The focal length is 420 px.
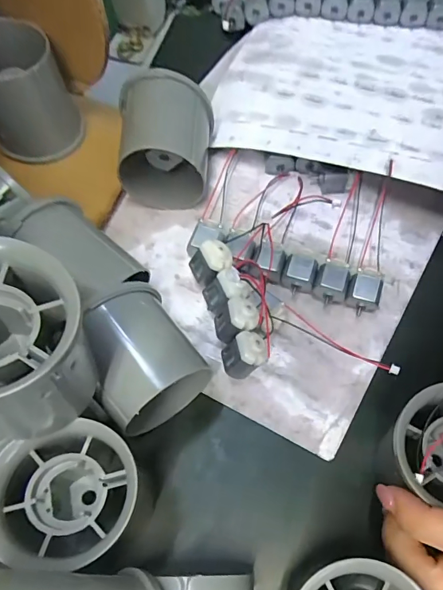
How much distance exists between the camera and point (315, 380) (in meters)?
0.224

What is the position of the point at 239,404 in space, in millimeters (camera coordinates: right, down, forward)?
(10, 60, 219)

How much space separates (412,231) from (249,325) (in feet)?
0.444

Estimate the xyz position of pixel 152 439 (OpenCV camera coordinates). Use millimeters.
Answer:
(-35, 76, 212)

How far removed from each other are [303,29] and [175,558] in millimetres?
368

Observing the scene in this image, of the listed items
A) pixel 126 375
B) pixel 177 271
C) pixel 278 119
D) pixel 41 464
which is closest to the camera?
pixel 41 464

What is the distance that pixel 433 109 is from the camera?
28.6 centimetres

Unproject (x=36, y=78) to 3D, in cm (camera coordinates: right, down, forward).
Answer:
(-9.7, -11.3, 26.5)

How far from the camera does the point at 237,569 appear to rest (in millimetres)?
184

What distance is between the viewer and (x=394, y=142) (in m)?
0.275

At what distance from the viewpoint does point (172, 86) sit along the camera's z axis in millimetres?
264

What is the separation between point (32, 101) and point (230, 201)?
0.122m

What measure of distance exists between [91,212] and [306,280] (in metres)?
0.169

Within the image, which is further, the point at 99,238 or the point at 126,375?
the point at 99,238

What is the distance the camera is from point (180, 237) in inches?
11.03

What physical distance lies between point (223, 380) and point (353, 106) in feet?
0.675

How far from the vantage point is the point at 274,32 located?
0.346 metres

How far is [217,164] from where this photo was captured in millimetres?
304

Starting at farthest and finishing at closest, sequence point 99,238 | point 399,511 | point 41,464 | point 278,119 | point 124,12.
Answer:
point 124,12 → point 278,119 → point 99,238 → point 41,464 → point 399,511

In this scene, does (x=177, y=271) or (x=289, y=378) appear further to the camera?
(x=177, y=271)

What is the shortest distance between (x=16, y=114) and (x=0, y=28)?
0.145 ft

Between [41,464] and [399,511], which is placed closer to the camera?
[399,511]

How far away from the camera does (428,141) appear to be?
27.2 centimetres
